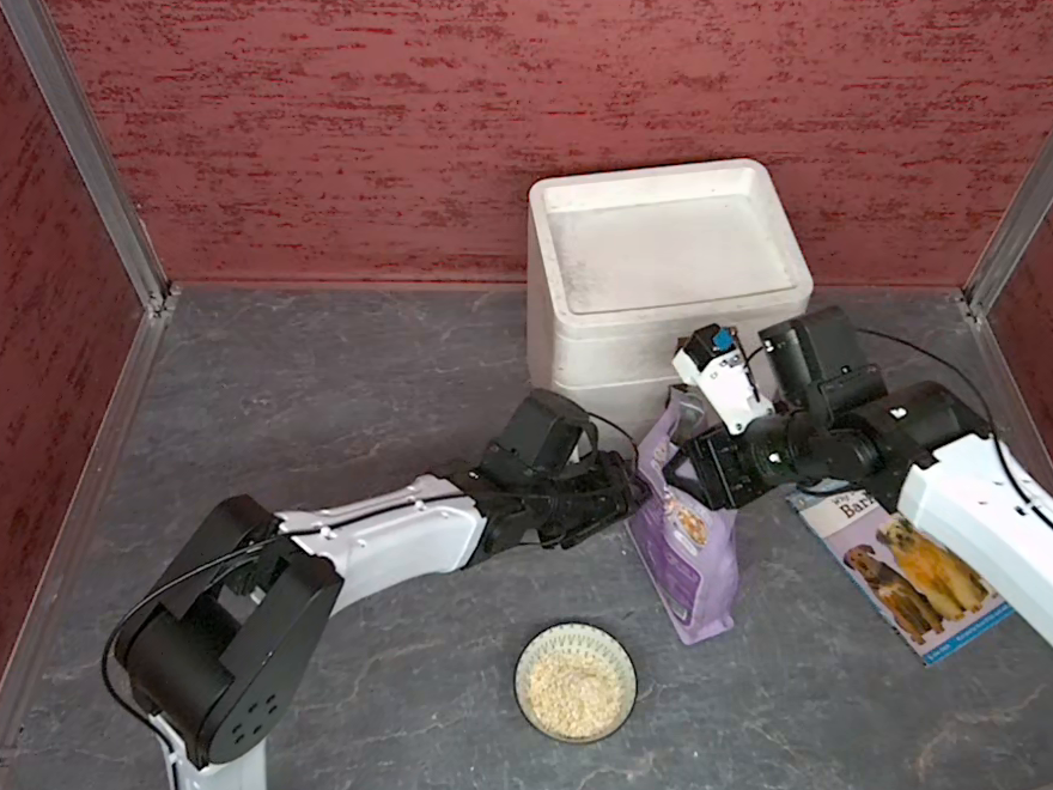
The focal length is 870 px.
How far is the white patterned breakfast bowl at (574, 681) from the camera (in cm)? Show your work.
Edge pixels: (574, 619), (574, 743)
True size ≈ 11.3 cm
Size in the image = 743 - 619 = 124 px
Depth = focal length × true size / size in the image = 870 × 11.3 / 124 = 79.3 cm
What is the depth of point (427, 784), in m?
0.819
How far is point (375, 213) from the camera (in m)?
1.176
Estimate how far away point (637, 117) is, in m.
1.052
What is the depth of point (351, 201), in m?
1.156
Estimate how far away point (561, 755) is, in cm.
83.7
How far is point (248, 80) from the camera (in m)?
1.014
